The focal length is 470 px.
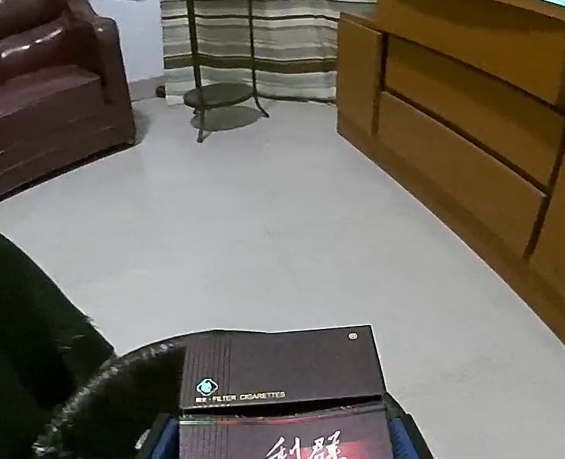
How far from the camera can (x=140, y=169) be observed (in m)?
1.593

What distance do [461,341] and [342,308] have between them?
0.870 ft

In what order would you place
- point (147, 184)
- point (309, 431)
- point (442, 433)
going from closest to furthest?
point (309, 431)
point (442, 433)
point (147, 184)

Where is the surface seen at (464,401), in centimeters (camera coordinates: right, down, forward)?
(33.9, 30.7, 77.0)

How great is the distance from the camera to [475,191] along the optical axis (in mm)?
1047

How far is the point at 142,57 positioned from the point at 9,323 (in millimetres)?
2087

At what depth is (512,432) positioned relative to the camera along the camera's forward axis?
703mm

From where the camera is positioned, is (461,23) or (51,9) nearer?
(461,23)

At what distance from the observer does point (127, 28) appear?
1.987m

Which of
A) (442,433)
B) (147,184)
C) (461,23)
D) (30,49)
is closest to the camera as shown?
(442,433)

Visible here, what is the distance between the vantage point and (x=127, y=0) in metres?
1.917

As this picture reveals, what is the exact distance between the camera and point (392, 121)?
1316 millimetres

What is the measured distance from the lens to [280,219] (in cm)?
128.7

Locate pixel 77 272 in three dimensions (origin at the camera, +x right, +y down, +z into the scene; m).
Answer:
(-0.541, 0.098, 1.145)

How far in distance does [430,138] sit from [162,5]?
1433mm

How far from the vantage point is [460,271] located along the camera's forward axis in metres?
1.070

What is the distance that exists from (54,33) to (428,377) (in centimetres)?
190.5

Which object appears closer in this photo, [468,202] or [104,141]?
[468,202]

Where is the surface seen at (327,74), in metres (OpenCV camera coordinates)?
(0.185, -0.668, 1.913)

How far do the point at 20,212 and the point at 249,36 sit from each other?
1112 mm

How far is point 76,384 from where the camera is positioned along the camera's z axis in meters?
0.336

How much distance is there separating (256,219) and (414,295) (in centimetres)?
49.6
